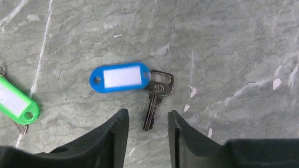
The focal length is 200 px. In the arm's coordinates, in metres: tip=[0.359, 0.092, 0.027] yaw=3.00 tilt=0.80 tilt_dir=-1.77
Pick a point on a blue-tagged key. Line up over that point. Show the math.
Blue-tagged key: at (120, 77)
Going straight down, the gripper lands at: (151, 107)
Error right in the image: about -0.025 m
Error up in the image: about 0.026 m
Image right, in the arm's axes = (cos(yaw), sin(yaw)) = (cos(3.00), sin(3.00)) = (-0.990, 0.141)
Image up, in the arm's axes = (-sin(yaw), cos(yaw)) = (-0.141, -0.990)
Move = error right * image right + error up * image up = -0.025 * (-0.990, 0.141) + 0.026 * (-0.141, -0.990) = (0.021, -0.029) m
Goal = tip + move = (0.359, 0.092) + (0.021, -0.029) = (0.380, 0.063) m
Length of the move = sqrt(0.021^2 + (-0.029)^2) = 0.036 m
Lined up before moving (within 0.02 m)? 0.036 >= 0.02, so no
